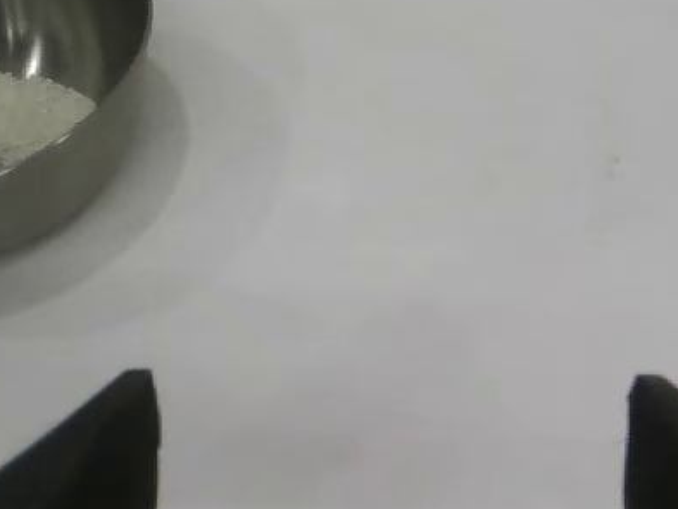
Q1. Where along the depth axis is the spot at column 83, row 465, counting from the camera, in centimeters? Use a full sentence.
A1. Along the camera's viewing axis, the spot at column 83, row 465 is 9.8 centimeters out.

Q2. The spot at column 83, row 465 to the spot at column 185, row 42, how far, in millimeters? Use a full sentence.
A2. The segment joining the spot at column 83, row 465 and the spot at column 185, row 42 has a length of 446 millimeters.

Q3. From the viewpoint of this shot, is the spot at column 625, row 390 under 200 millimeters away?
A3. no

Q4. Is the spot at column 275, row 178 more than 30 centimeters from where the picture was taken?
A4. yes

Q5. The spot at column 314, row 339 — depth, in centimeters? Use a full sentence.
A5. In this image, the depth of the spot at column 314, row 339 is roughly 38.7 centimeters.

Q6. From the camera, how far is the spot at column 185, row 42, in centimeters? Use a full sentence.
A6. The spot at column 185, row 42 sits 51.4 centimeters from the camera.

